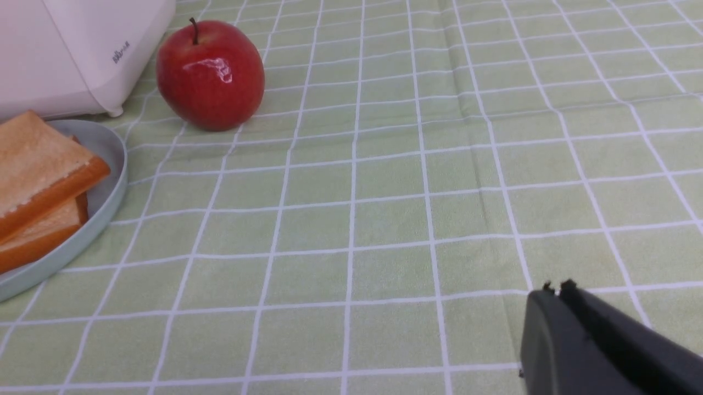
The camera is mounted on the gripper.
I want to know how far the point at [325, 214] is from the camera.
32.1 cm.

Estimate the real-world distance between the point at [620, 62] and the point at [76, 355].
43.1 cm.

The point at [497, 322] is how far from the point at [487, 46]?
29.0 cm.

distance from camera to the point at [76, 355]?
26.9 cm.

